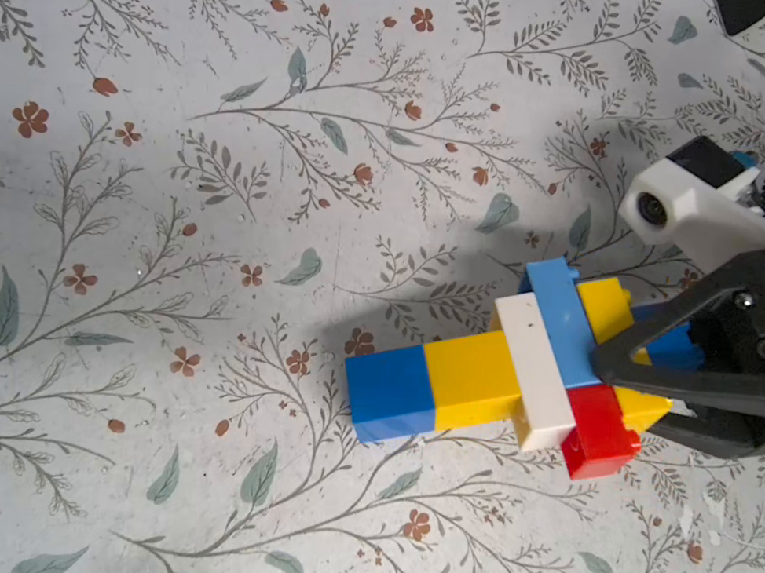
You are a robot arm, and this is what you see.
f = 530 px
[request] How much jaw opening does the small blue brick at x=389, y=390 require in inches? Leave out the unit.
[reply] 1.5
